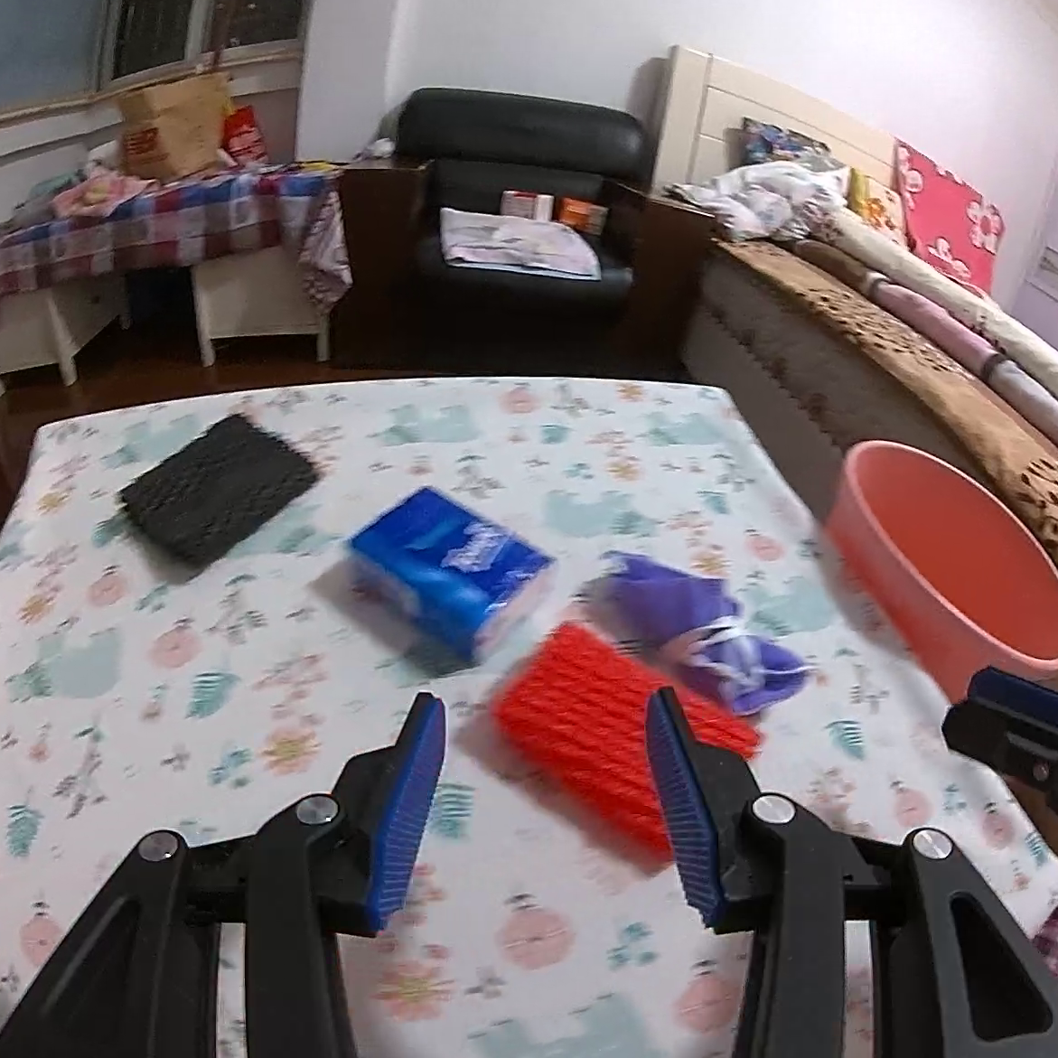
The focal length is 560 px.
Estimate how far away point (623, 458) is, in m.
0.343
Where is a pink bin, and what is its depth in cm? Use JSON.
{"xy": [967, 584], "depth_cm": 38.3}
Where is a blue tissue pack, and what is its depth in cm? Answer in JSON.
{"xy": [454, 572], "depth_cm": 21.7}
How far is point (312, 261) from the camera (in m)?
1.076
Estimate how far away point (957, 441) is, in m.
0.595
